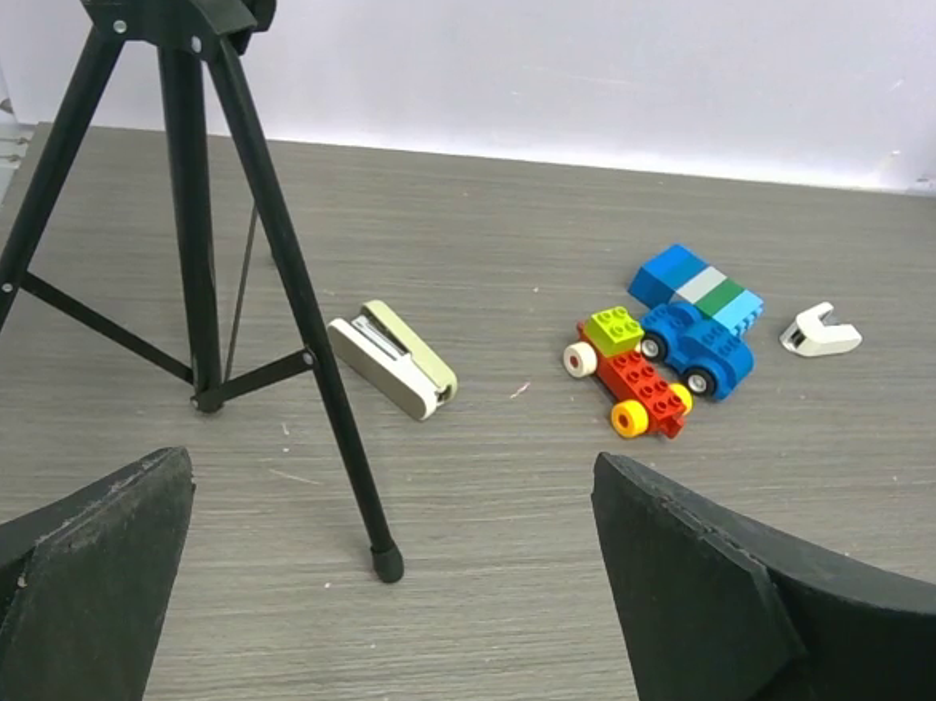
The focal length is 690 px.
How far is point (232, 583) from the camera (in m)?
0.41
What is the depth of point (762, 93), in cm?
76.5
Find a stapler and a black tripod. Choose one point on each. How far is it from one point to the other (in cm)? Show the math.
Stapler: pixel (380, 348), depth ≈ 51.7 cm
Black tripod: pixel (197, 26), depth ≈ 26.2 cm
Offset across the image ≈ 12.8 cm
Depth offset = 51.7 − 26.2 = 25.5 cm
Total distance = √(offset across the image² + depth offset²) = √(12.8² + 25.5²) = 28.5 cm
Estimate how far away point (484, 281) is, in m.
0.62
